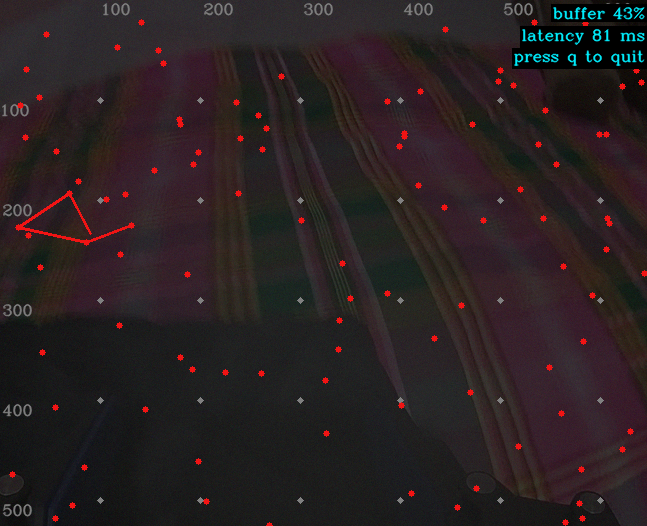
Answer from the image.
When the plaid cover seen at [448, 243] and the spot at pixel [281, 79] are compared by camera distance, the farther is the spot at pixel [281, 79].
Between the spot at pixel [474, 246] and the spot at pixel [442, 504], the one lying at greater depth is the spot at pixel [474, 246].
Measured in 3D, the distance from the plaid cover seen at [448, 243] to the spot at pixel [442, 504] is 0.250 metres.
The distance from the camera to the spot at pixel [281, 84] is 0.514 metres.
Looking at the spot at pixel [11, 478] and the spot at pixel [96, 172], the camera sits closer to the spot at pixel [11, 478].
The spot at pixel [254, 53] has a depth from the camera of 0.588 metres.
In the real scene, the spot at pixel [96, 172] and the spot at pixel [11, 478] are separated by 0.405 metres, point to point.
